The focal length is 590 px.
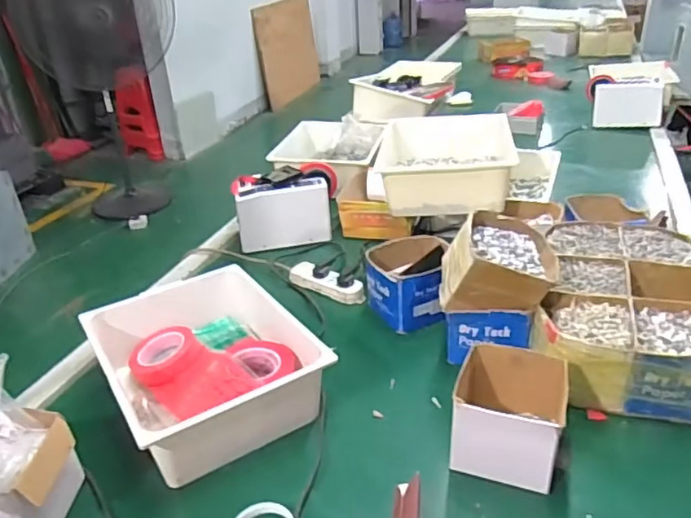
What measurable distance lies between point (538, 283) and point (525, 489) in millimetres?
299

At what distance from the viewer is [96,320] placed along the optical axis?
970 millimetres

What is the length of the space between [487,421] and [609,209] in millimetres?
692

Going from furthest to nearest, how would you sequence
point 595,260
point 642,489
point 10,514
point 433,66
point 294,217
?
point 433,66 > point 294,217 > point 595,260 > point 642,489 > point 10,514

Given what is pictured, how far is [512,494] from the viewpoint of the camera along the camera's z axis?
74.4 cm

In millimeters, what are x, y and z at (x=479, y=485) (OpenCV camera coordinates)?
(173, 292, 760)

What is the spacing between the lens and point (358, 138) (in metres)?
1.74

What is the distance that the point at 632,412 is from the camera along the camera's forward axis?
2.778 feet

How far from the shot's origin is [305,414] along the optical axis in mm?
842

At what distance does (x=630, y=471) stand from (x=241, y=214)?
91.1cm

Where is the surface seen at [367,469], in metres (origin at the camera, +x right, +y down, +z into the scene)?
(0.030, 0.283, 0.792)

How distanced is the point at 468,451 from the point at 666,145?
1.51 meters

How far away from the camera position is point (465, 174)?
1203mm

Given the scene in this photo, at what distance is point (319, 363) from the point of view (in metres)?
0.83

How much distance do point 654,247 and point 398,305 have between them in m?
0.47

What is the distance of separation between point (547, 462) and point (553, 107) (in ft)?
6.75

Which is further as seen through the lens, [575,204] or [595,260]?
[575,204]

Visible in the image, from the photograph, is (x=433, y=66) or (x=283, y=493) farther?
(x=433, y=66)

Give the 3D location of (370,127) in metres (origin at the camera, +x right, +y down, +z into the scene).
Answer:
(0.073, -0.386, 1.729)

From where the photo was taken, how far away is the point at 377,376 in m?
0.96

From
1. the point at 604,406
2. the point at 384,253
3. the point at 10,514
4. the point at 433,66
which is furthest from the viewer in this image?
the point at 433,66

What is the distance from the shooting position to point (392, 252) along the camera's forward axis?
112.2cm

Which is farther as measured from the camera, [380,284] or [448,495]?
[380,284]
